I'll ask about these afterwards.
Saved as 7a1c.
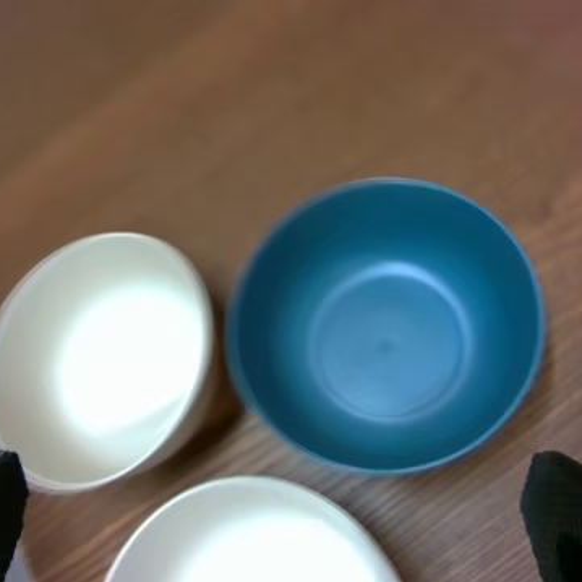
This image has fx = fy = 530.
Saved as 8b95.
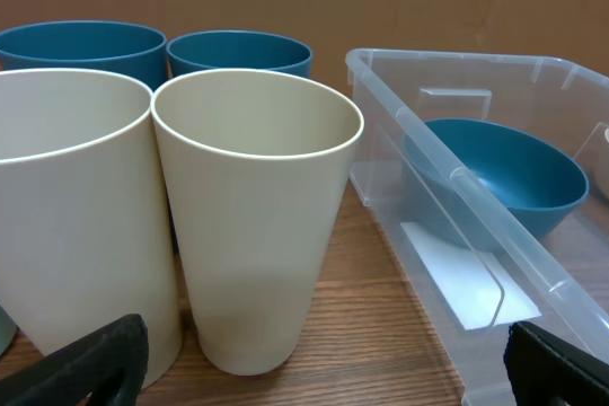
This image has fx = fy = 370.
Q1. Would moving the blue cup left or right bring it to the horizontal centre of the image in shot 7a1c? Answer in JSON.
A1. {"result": "left"}

